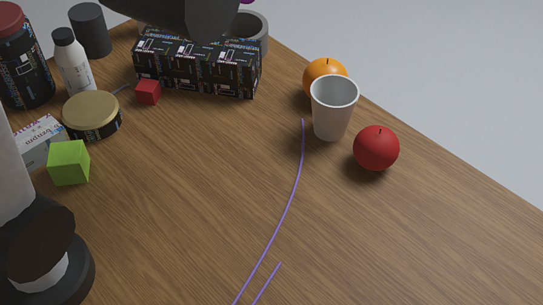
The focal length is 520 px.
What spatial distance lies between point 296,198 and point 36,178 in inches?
14.38

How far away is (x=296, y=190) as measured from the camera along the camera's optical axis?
71.6cm

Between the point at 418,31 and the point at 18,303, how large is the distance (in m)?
1.840

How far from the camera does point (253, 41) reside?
2.689ft

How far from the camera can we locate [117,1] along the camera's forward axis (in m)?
0.408

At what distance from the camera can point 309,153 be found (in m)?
0.759

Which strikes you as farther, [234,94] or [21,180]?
[234,94]

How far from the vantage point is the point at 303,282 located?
2.052ft

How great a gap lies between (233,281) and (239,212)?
0.328 feet

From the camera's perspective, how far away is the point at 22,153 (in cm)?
70.3

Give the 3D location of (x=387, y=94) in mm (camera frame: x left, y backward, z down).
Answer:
(-407, -1818, -203)

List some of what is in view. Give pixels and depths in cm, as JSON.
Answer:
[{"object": "cup", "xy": [333, 94], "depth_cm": 77.2}, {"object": "box", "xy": [199, 63], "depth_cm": 79.5}, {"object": "cylinder", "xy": [90, 29], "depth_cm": 84.8}, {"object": "cube", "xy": [68, 163], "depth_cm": 68.7}]

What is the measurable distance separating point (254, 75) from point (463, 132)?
3.637 feet

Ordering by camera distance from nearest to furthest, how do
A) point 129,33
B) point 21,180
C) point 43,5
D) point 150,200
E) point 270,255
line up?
point 21,180
point 270,255
point 150,200
point 129,33
point 43,5

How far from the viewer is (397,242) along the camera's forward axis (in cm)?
66.3

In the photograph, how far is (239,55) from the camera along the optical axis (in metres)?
0.796

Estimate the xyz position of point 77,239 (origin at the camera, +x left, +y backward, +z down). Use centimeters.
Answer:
(23.2, -62.1, 10.5)

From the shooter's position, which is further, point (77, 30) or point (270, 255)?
point (77, 30)
